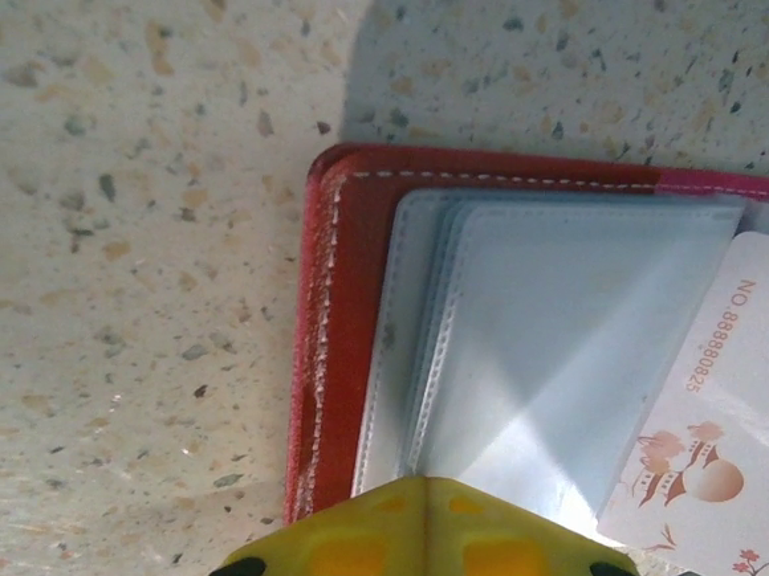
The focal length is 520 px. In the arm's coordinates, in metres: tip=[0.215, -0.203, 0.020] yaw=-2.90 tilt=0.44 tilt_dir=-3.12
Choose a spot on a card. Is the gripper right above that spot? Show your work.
Card: at (729, 489)
Where the gripper would land: (400, 459)
Gap right in the picture: about 0.069 m
Gap up in the picture: about -0.016 m
Picture right, in the arm's axes = (cos(yaw), sin(yaw)) = (cos(-2.90), sin(-2.90)) = (-0.971, -0.239)
Picture up, in the arm's axes = (-sin(yaw), cos(yaw)) = (0.239, -0.971)
Move = gap right * picture right + gap up * picture up = 0.069 * (-0.971, -0.239) + (-0.016) * (0.239, -0.971) = (-0.071, -0.001) m
New position = tip + move = (0.215, -0.203) + (-0.071, -0.001) = (0.144, -0.204) m
Distance to move = sqrt((-0.071)^2 + (-0.001)^2) = 0.071 m
Lined up (within 0.02 m)? 0.071 >= 0.02, so no
